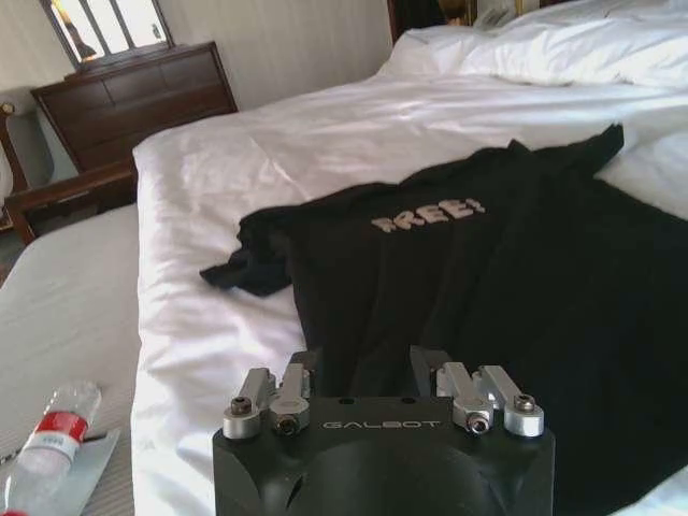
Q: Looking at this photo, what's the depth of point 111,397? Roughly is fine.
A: Its depth is about 68 cm.
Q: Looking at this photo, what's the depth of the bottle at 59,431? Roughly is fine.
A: Its depth is about 56 cm.
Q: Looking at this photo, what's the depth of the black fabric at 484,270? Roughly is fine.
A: Its depth is about 48 cm.
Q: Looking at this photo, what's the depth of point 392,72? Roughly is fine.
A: Its depth is about 180 cm.
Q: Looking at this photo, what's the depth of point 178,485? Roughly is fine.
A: Its depth is about 34 cm.
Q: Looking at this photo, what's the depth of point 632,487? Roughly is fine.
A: Its depth is about 28 cm.
